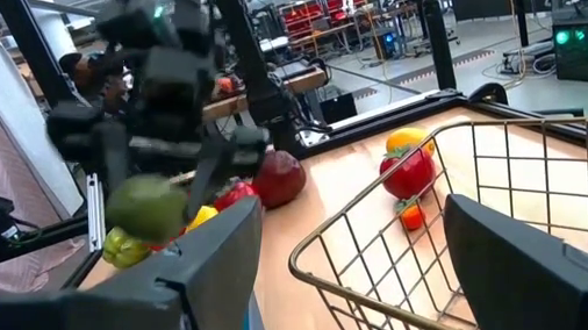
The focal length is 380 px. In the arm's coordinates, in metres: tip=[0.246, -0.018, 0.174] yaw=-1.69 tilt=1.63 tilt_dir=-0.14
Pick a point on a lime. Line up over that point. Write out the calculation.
Lime: at (147, 207)
Going straight down, the gripper lands: below the picture
Error right in the picture ~ -0.153 m
Error up in the picture ~ 0.153 m
Picture right, in the arm's axes = (cos(yaw), sin(yaw)) = (cos(-1.69), sin(-1.69)) = (-0.119, -0.993)
Picture up, in the arm's axes = (-sin(yaw), cos(yaw)) = (0.993, -0.119)
Move = error right * picture right + error up * picture up = -0.153 * (-0.119, -0.993) + 0.153 * (0.993, -0.119) = (0.170, 0.134) m
Target = tip + move = (0.246, -0.018) + (0.170, 0.134) = (0.416, 0.116) m
Length of the move = sqrt(0.170**2 + 0.134**2) = 0.216 m
Lined up before moving (within 0.02 m)? 0.216 >= 0.02, so no
